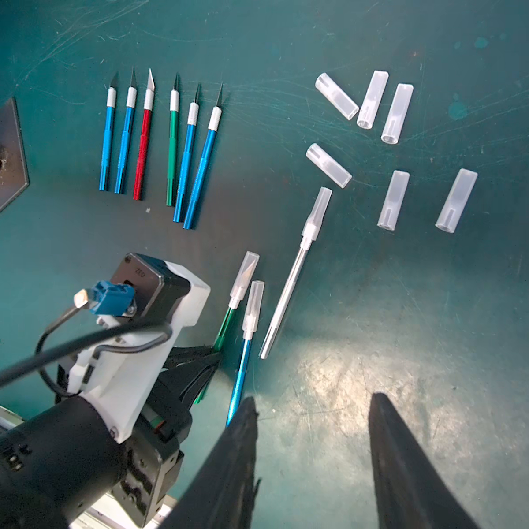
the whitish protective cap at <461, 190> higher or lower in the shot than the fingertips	higher
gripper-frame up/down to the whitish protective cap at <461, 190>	30mm up
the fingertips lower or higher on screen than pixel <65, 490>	higher
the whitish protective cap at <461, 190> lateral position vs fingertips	104mm right
